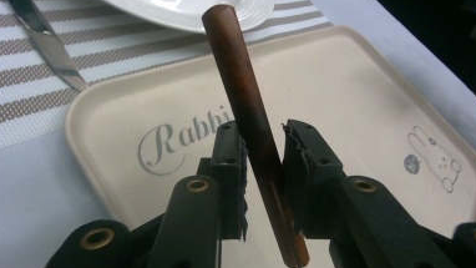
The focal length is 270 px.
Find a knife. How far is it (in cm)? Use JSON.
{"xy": [49, 45], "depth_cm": 17.4}
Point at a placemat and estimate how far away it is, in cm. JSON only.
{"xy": [119, 45], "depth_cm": 20.1}
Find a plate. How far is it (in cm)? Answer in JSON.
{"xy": [180, 0], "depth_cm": 25.1}
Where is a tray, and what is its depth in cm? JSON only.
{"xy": [145, 119], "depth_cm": 17.6}
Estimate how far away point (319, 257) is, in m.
0.18
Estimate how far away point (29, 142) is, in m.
0.14
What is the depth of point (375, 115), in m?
0.30
